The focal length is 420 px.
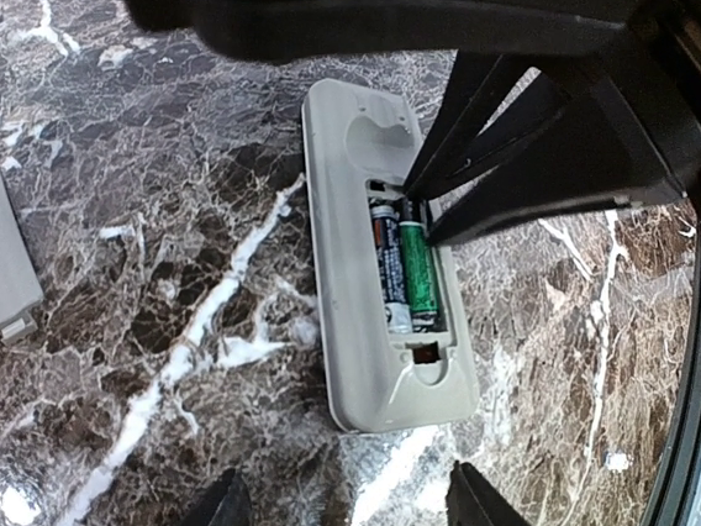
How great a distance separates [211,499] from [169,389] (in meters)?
0.042

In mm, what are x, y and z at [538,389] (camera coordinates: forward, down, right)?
(160, 53, 79)

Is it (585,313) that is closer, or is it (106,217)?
(106,217)

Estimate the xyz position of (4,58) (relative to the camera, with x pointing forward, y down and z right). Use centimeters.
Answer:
(11.9, -8.5, -14.3)

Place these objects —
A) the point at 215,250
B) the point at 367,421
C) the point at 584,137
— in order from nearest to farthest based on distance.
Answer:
the point at 584,137
the point at 367,421
the point at 215,250

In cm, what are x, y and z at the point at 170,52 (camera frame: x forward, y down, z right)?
(15.3, -8.9, -7.5)

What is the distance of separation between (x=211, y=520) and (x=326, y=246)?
0.082 m

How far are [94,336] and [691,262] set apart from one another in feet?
1.357

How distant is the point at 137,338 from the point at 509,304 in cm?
14.2

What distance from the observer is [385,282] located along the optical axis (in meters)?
0.125

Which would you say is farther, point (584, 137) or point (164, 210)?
point (164, 210)

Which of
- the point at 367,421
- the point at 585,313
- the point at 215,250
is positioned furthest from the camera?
the point at 585,313

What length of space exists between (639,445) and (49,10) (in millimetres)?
364

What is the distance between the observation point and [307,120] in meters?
0.146

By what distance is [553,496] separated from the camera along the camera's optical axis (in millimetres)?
142

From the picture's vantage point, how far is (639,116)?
5.8 cm

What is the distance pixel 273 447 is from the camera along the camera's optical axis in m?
0.113

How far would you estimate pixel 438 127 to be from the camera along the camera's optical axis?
4.28 inches

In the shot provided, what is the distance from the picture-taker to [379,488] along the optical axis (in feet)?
0.392

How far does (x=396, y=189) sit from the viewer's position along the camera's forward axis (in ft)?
0.459

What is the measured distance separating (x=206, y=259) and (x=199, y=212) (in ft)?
0.055

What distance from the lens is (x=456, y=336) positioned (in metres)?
0.127

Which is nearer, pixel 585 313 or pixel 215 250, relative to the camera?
pixel 215 250
